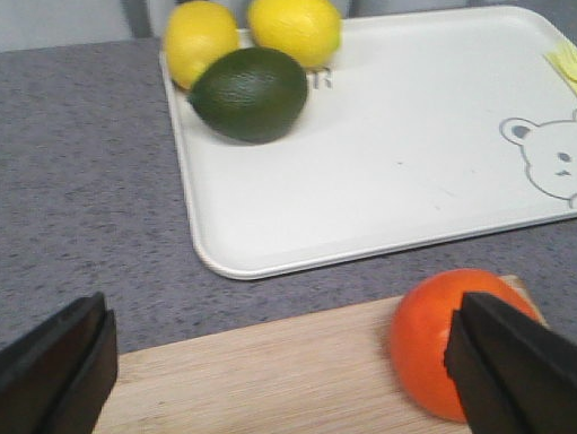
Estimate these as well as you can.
Depth estimate for point (x=248, y=348), please. 29.8 centimeters.
What is the depth value of point (x=452, y=388)? 25.6 centimeters.
What is the distance between the camera and point (x=358, y=315)? 31.7 centimeters.
Work out how far point (x=328, y=193) is from the camera's viewpoint. 39.5 centimeters.
If I'm looking through this camera, how far away is point (x=340, y=208)? 38.7 centimeters.
